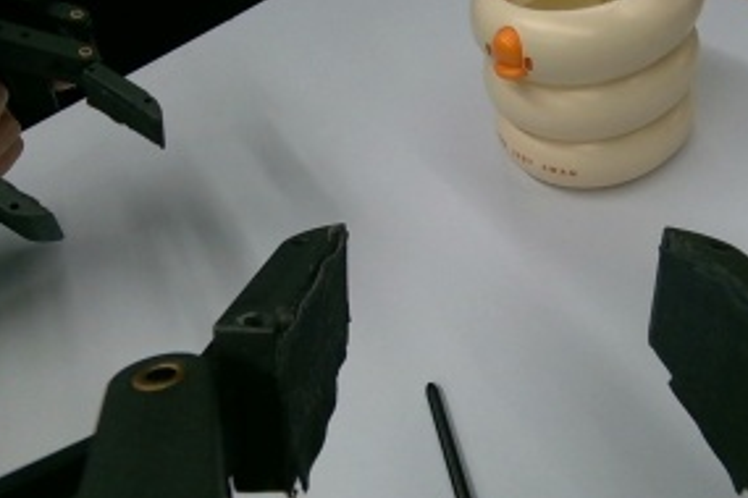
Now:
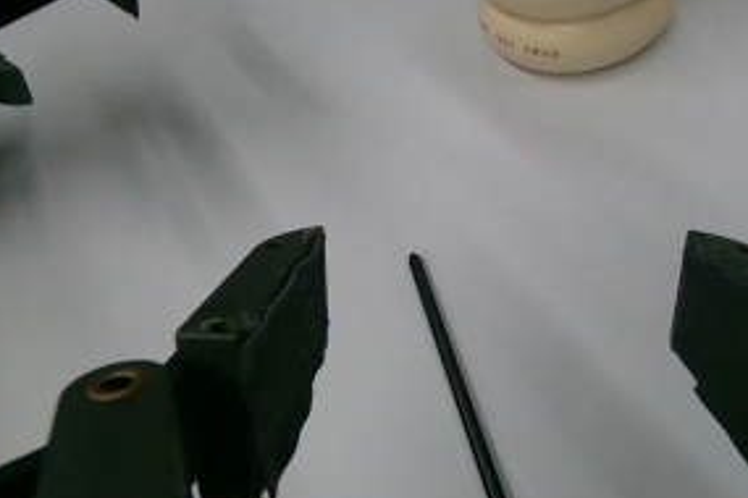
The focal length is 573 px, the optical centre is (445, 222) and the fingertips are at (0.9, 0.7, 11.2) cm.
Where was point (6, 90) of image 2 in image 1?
[40, 231]
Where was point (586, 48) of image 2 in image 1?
[605, 167]
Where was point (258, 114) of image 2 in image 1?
[279, 214]
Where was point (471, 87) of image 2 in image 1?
[490, 199]
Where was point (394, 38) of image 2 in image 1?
[415, 143]
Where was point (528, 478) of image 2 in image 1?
out of view
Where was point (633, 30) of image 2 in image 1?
[652, 148]
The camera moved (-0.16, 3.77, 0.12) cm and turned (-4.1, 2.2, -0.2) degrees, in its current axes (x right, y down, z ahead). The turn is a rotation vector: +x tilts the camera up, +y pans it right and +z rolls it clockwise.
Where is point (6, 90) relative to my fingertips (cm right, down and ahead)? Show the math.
In image 1: (40, 231)
Lens distortion: small
Corrected for the turn = (40, 231) rotated by (4.1, -2.2, 0.2) degrees = (5, 188)
Parallax in y = 188 - 90 = 98 px
Pixels from centre = 188 - 222 = -34 px
Depth = (focal length · move down - pixels from centre · move ahead) / parallax = (573 · 3.77 - (-34) · 0.12) / 98 = (2160.21 - (-4.08)) / 98 = 2164.29 / 98 = 22.1 cm
Right of the camera ≈ -17.2 cm
Down from the camera ≈ -5.2 cm
Offset = (right, down, depth) - fingertips = (-17.2, -5.2, 22.1) - (0.9, 0.7, 11.2) = (-18.1, -5.9, 10.9) cm
Between the fingers? no
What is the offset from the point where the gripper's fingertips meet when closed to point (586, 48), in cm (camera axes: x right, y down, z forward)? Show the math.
In image 1: (605, 167)
Lens distortion: small
Corrected for the turn = (605, 167) rotated by (4.1, -2.2, 0.2) degrees = (583, 127)
Parallax in y = 127 - 48 = 79 px
Pixels from centre = 127 - 222 = -95 px
Depth = (focal length · move down - pixels from centre · move ahead) / parallax = (573 · 3.77 - (-95) · 0.12) / 79 = (2160.21 - (-11.4)) / 79 = 2171.61 / 79 = 27.5 cm
Right of the camera = (x - centre x) · depth / focal length = (586 - 445) · 27.5 / 573 = 6.8 cm
Down from the camera = (y - centre y) · depth / focal length = (48 - 222) · 27.5 / 573 = -8.4 cm
Offset = (right, down, depth) - fingertips = (6.8, -8.4, 27.5) - (0.9, 0.7, 11.2) = (5.9, -9.1, 16.3) cm
Between the fingers? no
